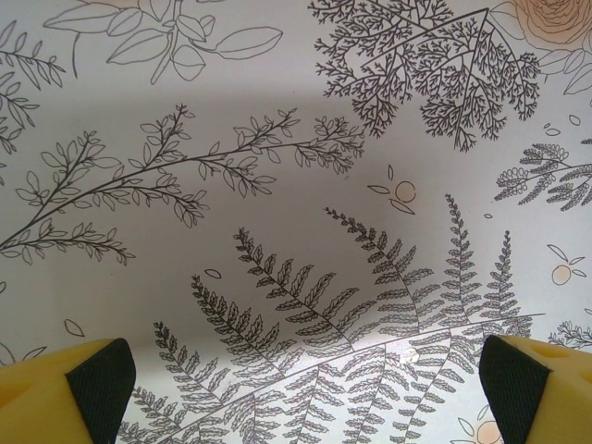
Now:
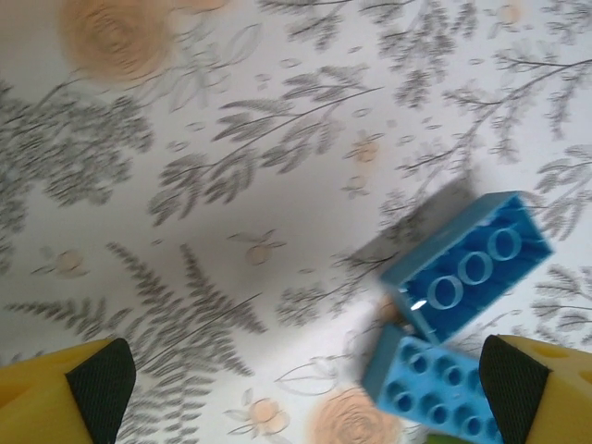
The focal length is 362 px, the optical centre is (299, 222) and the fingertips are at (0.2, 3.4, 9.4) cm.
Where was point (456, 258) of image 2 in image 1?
out of view
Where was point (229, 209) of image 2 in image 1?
[560, 217]
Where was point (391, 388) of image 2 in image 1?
out of view
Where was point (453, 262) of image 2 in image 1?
out of view
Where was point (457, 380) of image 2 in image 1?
out of view
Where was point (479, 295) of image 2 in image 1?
out of view
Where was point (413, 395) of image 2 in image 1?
out of view
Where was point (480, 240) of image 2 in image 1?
out of view
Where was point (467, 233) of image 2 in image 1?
out of view
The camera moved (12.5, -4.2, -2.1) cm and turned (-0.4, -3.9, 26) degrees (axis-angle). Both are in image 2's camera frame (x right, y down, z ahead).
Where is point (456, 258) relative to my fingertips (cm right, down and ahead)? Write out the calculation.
Match in image 1: out of view, so can't triangulate
Estimated depth ~ 14.4 cm
Right of the camera = (x - centre x) * depth / focal length = (456 - 299) * 14.4 / 362 = 6.2 cm
Down from the camera = (y - centre y) * depth / focal length = (258 - 222) * 14.4 / 362 = 1.4 cm
Offset = (right, down, depth) - fingertips = (6.2, 1.4, 14.4) - (0.2, 3.4, 9.4) = (6.0, -2.0, 5.0) cm
Between the fingers? no
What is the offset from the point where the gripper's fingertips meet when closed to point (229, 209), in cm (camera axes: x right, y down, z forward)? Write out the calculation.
Match in image 1: (560, 217)
Lens distortion: small
With the camera's turn undone = (560, 217) rotated by (0.4, 3.9, -26) degrees = (568, 89)
Disparity in x = 568 - 229 = 339 px
Pixels from centre = 568 - 299 = 269 px
Depth = (focal length * move right - pixels from centre * move ahead) / disparity = (362 * 12.5 - 269 * (-2.1)) / 339 = (4525 - (-564.9)) / 339 = 5089.9 / 339 = 15.0 cm
Right of the camera = (x - centre x) * depth / focal length = (229 - 299) * 15.0 / 362 = -2.9 cm
Down from the camera = (y - centre y) * depth / focal length = (209 - 222) * 15.0 / 362 = -0.5 cm
Offset = (right, down, depth) - fingertips = (-2.9, -0.5, 15.0) - (0.2, 3.4, 9.4) = (-3.1, -3.9, 5.6) cm
Between the fingers? no
